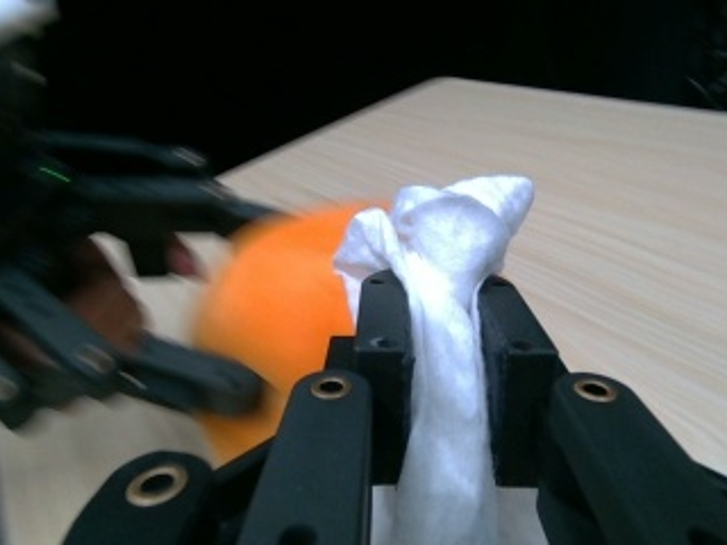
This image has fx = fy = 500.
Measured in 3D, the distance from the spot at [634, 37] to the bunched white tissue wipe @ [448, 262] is 168.2 cm.
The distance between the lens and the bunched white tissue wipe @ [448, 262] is 10.0 cm.
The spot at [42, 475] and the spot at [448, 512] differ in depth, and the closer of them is the spot at [448, 512].
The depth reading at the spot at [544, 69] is 151.9 cm.
